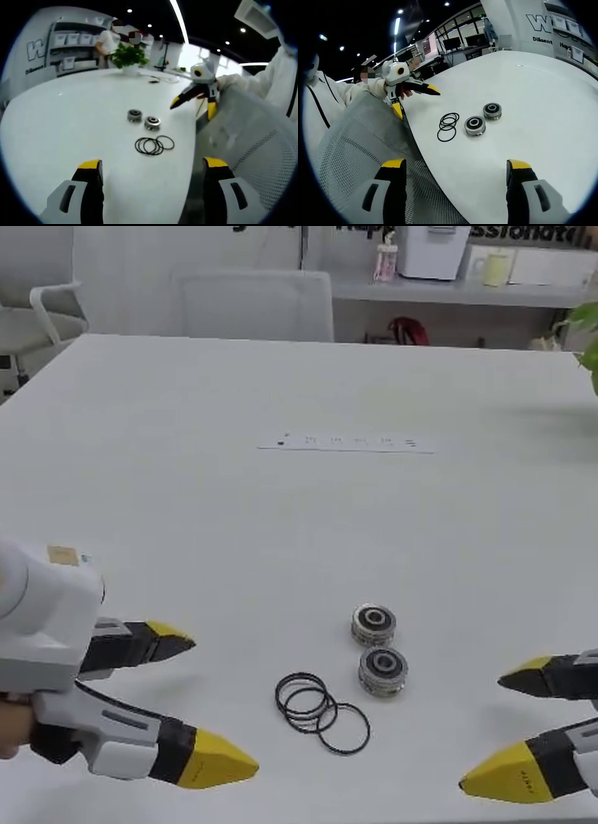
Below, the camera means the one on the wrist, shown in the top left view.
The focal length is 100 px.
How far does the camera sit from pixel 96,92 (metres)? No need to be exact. ~0.4 metres
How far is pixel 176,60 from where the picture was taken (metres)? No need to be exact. ~4.2 metres
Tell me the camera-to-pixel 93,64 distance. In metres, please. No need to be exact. ~2.0 metres
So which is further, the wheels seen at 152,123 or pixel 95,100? Pixel 95,100
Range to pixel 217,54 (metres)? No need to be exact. ~3.3 metres
